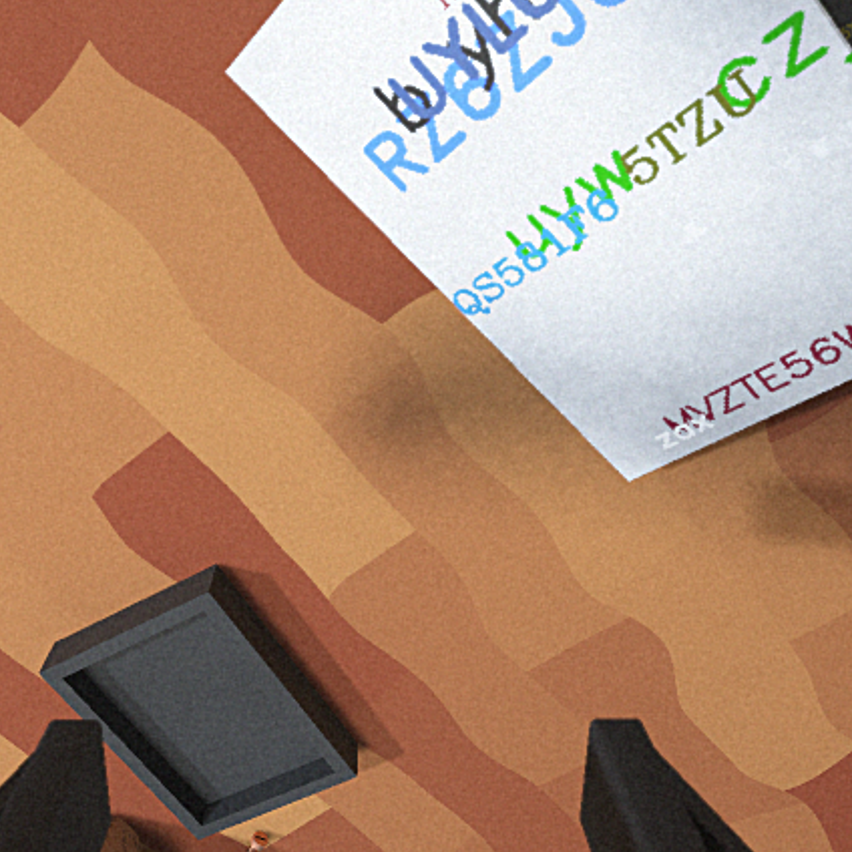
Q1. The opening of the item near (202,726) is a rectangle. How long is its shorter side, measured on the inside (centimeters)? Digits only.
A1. 4.9

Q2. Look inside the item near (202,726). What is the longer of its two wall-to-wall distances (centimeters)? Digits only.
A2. 7.0

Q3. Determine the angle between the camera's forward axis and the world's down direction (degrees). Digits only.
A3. 27

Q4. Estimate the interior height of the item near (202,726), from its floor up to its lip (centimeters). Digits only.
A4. 0.8

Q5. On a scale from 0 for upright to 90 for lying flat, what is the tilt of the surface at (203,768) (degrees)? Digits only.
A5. 90

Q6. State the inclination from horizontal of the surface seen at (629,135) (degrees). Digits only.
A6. 20

